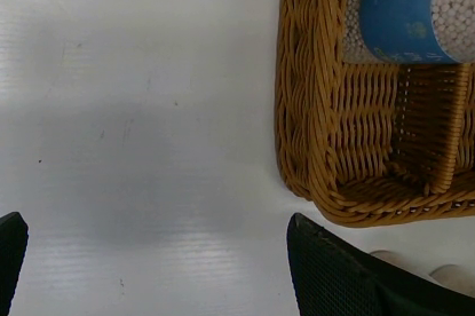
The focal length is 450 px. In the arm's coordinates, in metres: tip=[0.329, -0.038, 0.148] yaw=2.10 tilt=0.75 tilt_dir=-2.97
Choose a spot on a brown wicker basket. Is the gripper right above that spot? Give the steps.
Brown wicker basket: at (386, 144)
Spot straight below the gripper: (93, 156)
Gap right in the picture ≈ 0.218 m
Gap up in the picture ≈ 0.000 m
Picture right, in the arm's axes = (cos(yaw), sin(yaw)) = (cos(2.10), sin(2.10)) = (-0.505, 0.863)
Picture up, in the arm's axes = (-sin(yaw), cos(yaw)) = (-0.863, -0.505)
Move = gap right × picture right + gap up × picture up = 0.218 × (-0.505, 0.863) + 0.000 × (-0.863, -0.505) = (-0.110, 0.188) m
Target = tip + move = (0.329, -0.038) + (-0.110, 0.188) = (0.219, 0.150) m
Distance to move = √((-0.110)² + 0.188²) = 0.218 m
Lined up (within 0.02 m)? 0.218 ≥ 0.02, so no
